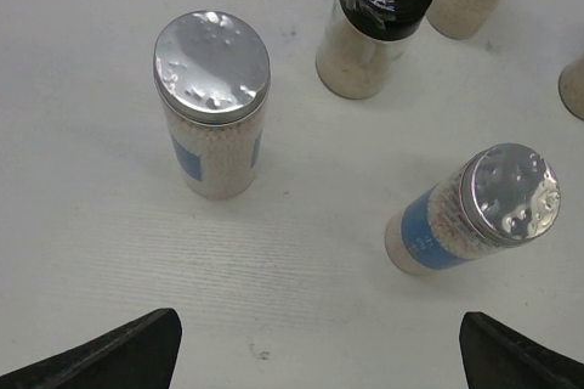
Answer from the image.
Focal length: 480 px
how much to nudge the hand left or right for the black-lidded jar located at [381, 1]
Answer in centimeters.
3.3 to the right

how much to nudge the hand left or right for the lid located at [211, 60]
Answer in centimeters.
5.6 to the left

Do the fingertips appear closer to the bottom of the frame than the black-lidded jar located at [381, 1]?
yes

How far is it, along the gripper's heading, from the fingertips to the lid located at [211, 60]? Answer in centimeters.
14.0

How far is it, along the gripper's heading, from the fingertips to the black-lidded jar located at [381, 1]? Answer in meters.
0.240

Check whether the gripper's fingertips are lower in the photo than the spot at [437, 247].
yes

